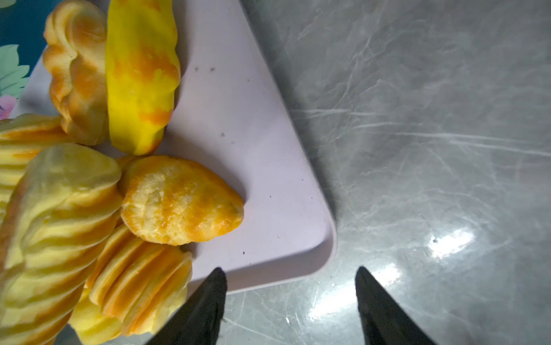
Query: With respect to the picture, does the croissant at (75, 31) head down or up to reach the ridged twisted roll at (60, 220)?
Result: Down.
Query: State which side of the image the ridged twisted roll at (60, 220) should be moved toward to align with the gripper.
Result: Right.
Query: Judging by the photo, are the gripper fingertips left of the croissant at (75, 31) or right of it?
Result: Right.
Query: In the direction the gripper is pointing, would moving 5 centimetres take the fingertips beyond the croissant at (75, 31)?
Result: No.
